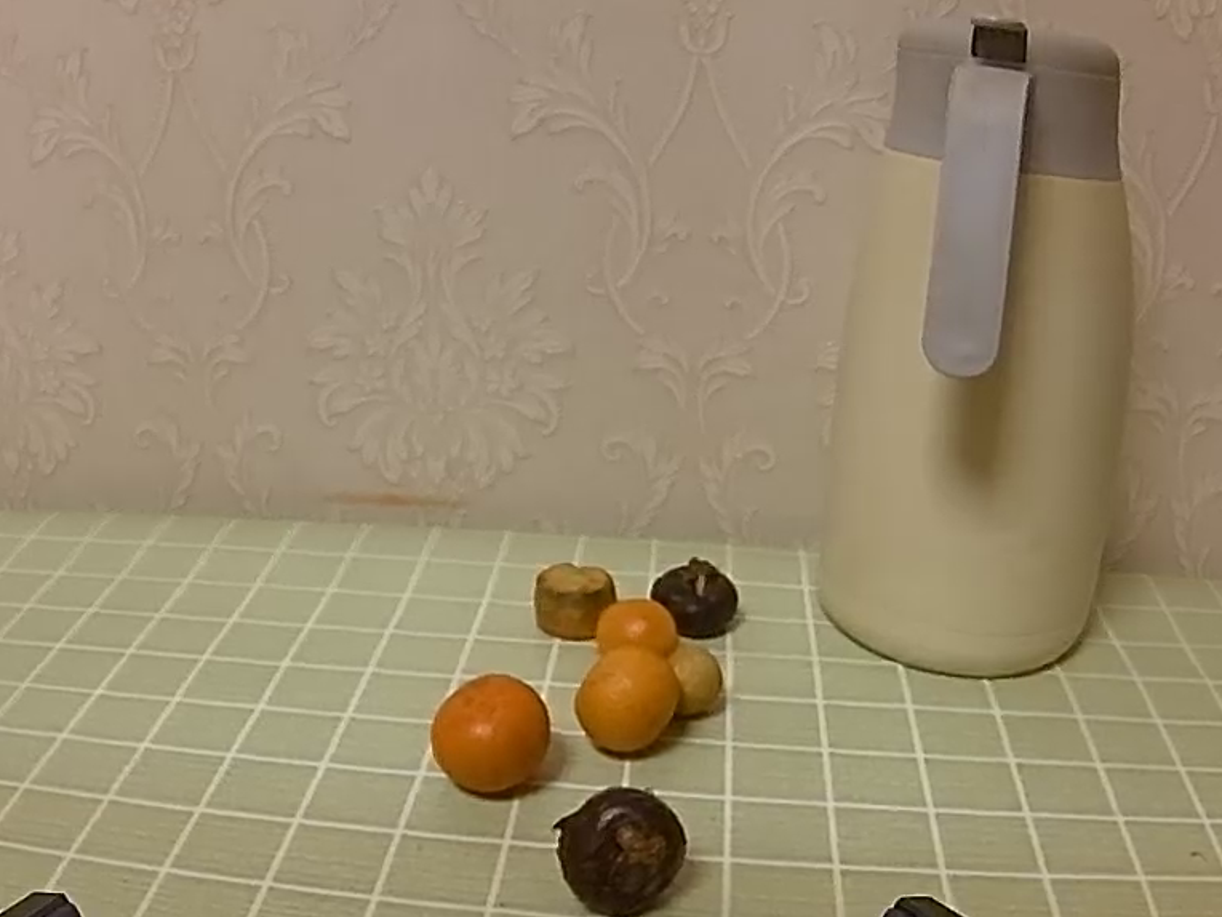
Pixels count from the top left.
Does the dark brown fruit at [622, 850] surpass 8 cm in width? no
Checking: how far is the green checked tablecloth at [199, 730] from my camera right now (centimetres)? 47.0 cm
